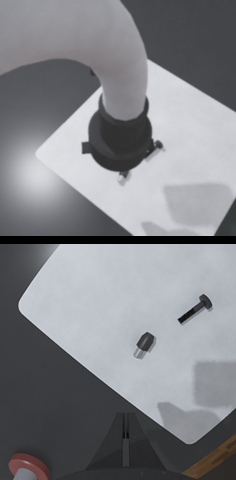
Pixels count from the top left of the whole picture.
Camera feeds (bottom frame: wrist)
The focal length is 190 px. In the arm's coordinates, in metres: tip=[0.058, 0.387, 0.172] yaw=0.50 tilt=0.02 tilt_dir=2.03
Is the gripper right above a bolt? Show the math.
Bolt: pixel (191, 311)
Going straight down, the gripper lands at: (125, 362)
Gap right in the image ≈ 0.079 m
Gap up in the image ≈ 0.070 m
Image right, in the arm's axes = (cos(yaw), sin(yaw)) = (cos(0.50), sin(0.50)) = (0.878, 0.479)
Image up, in the arm's axes = (-sin(yaw), cos(yaw)) = (-0.479, 0.878)
Move = gap right * image right + gap up * image up = 0.079 * (0.878, 0.479) + 0.070 * (-0.479, 0.878) = (0.036, 0.099) m
Target = tip + move = (0.058, 0.387) + (0.036, 0.099) = (0.094, 0.486) m
Distance to move = sqrt(0.036^2 + 0.099^2) = 0.105 m
Lined up (within 0.02 m)? 0.105 >= 0.02, so no
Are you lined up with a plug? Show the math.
Plug: pixel (144, 344)
Going straight down, the gripper lands at: (125, 362)
Gap right in the image ≈ 0.021 m
Gap up in the image ≈ 0.028 m
Image right, in the arm's axes = (cos(yaw), sin(yaw)) = (cos(0.50), sin(0.50)) = (0.878, 0.479)
Image up, in the arm's axes = (-sin(yaw), cos(yaw)) = (-0.479, 0.878)
Move = gap right * image right + gap up * image up = 0.021 * (0.878, 0.479) + 0.028 * (-0.479, 0.878) = (0.005, 0.035) m
Target = tip + move = (0.058, 0.387) + (0.005, 0.035) = (0.063, 0.422) m
Distance to move = sqrt(0.005^2 + 0.035^2) = 0.035 m
Lined up (within 0.02 m)? 0.035 >= 0.02, so no
